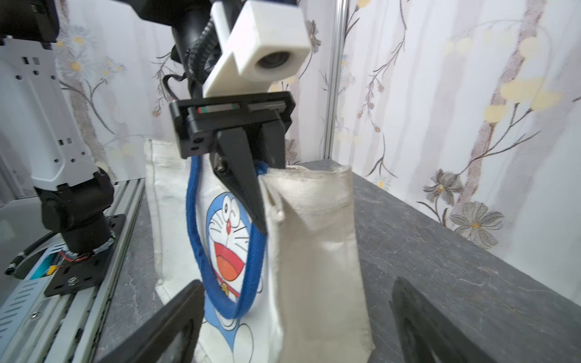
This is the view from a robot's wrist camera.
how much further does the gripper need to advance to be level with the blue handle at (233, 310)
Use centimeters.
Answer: Approximately 5.4 centimeters
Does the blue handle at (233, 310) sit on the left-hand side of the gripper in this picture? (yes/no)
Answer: Yes
